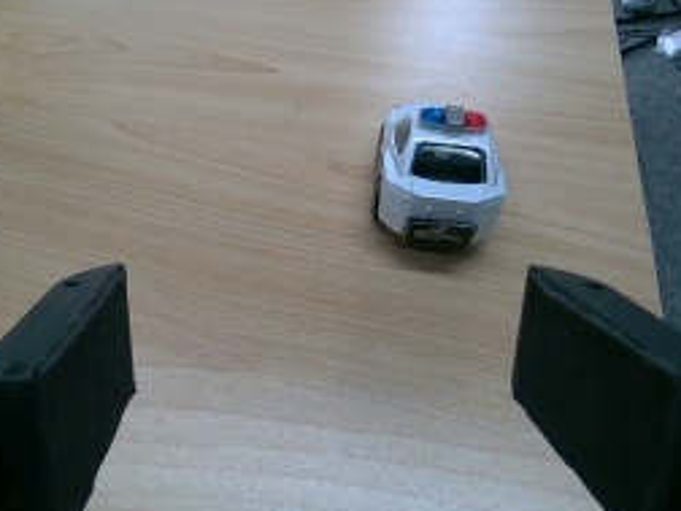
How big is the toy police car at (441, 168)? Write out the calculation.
True span ≈ 4.5 cm
Edge pixels: (435, 247), (446, 107)
Apparent span = sqrt((446 - 435)^2 + (247 - 107)^2) = 140 px
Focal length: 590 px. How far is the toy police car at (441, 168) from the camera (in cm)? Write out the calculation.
Depth = focal length * true span / apparent span = 590 * 4.5 / 140 = 19.0 cm
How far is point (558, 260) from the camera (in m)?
0.202
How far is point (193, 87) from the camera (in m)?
0.257
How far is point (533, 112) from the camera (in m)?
0.247
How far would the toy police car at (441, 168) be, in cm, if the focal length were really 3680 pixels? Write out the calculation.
Depth = focal length * true span / apparent span = 3680 * 4.5 / 140 = 118.3 cm
